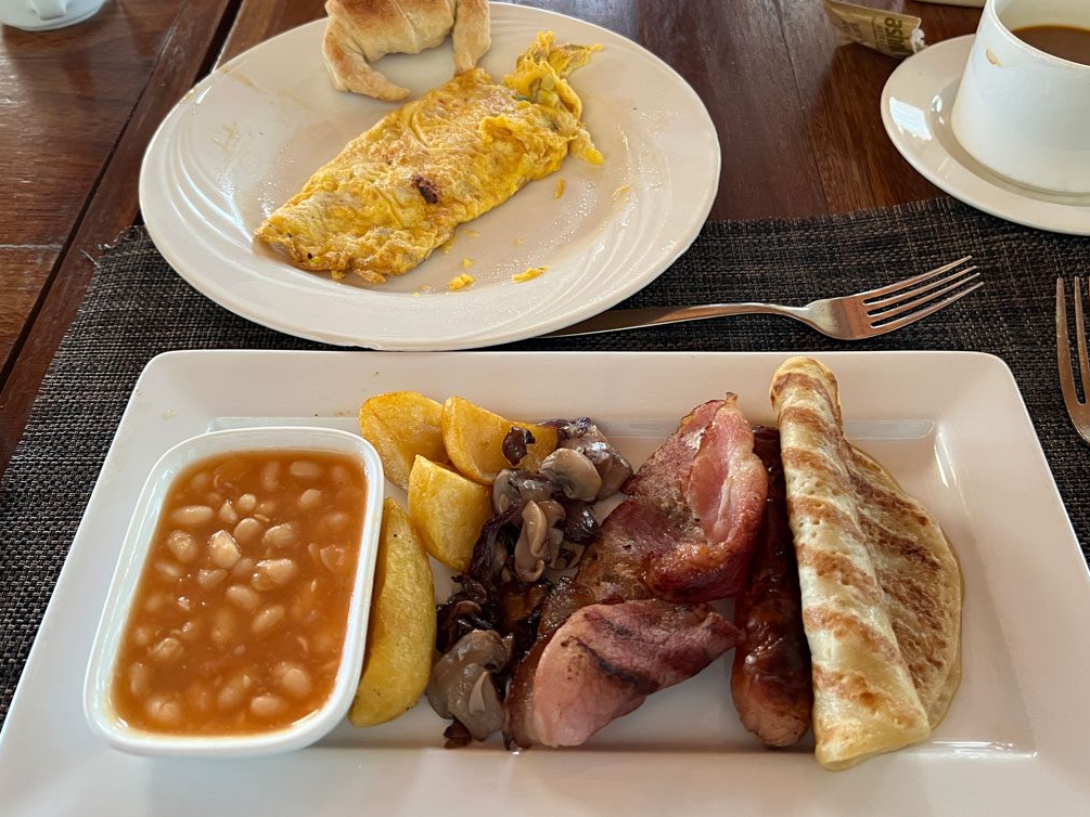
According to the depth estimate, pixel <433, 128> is 63 centimetres from the camera.
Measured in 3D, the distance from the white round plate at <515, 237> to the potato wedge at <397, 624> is 23 centimetres.
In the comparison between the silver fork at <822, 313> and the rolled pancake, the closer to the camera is the rolled pancake.
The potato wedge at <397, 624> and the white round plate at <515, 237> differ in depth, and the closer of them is the potato wedge.
